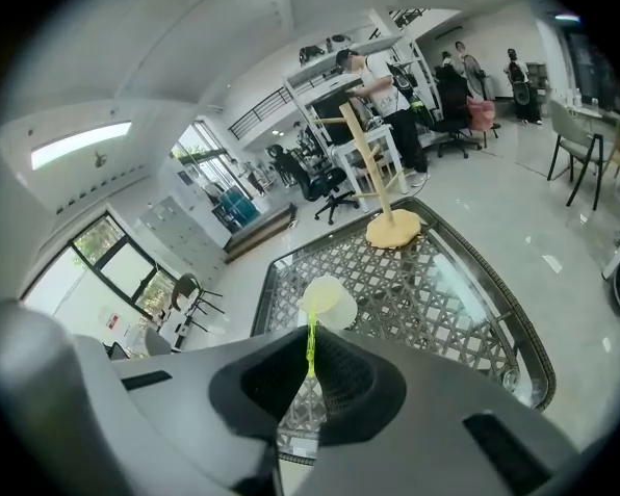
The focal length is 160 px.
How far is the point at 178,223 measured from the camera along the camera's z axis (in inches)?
92.77

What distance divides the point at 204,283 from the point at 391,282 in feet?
9.716

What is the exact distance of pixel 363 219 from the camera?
1.708 feet

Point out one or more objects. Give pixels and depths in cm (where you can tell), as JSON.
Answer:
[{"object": "cup", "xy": [324, 301], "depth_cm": 26.2}, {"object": "stick", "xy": [311, 341]}]

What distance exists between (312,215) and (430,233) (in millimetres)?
2057

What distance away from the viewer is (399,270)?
0.323m

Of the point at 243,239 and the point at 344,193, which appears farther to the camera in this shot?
the point at 243,239

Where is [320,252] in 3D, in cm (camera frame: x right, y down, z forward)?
(3.8, 1.4, 53.8)

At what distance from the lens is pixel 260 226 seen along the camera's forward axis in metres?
2.913

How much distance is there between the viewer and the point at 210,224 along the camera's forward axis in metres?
3.056

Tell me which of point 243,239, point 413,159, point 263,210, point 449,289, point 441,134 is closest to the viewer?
point 449,289

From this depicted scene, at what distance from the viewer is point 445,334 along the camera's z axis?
0.619 feet

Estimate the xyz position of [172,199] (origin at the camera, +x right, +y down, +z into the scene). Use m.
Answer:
(-2.613, -0.936, 2.369)

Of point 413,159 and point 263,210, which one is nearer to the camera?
point 413,159

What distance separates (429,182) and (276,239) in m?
2.217

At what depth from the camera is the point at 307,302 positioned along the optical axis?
274 millimetres

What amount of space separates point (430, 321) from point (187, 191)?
4.627 m

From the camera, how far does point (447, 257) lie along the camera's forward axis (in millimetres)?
276
